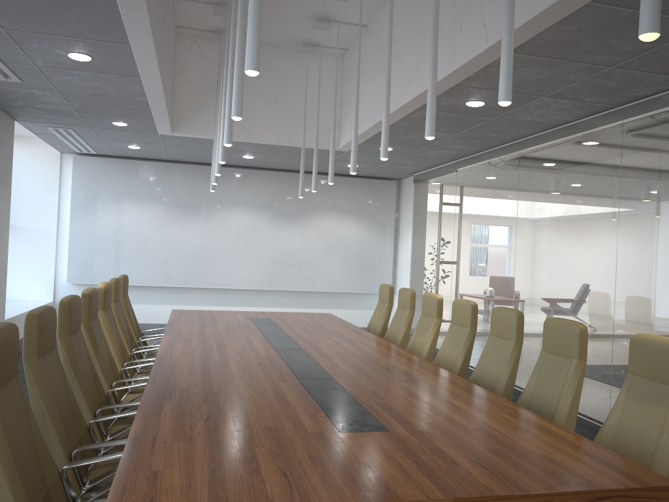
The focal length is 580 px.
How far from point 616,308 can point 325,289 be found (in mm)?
7010

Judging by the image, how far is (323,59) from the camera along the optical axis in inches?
365

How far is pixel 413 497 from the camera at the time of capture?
7.15ft

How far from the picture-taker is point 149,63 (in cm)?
541

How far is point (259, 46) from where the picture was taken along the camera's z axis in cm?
273

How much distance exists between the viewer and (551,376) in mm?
4165

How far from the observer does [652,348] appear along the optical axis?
11.2ft

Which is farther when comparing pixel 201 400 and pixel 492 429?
pixel 201 400

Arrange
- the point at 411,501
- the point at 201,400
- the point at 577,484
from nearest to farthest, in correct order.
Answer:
the point at 411,501
the point at 577,484
the point at 201,400

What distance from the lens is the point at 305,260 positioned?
12.3m

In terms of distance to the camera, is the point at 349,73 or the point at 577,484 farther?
the point at 349,73

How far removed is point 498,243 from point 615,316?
2600mm

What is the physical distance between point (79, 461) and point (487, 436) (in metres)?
2.08

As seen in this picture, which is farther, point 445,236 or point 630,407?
point 445,236

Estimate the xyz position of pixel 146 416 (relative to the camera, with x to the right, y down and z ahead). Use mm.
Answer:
(-989, 869, 3039)

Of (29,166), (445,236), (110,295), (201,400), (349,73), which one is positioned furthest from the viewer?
(29,166)

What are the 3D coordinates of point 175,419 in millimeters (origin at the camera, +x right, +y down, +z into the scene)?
(-829, 877, 3020)

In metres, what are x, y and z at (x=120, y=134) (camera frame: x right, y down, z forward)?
(-3.38, -1.83, 9.15)

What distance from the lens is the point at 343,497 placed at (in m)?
2.15

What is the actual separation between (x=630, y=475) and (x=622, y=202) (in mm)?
4249

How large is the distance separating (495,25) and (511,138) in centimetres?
369

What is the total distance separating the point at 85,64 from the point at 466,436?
489 centimetres

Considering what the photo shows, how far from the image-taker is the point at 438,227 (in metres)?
10.2
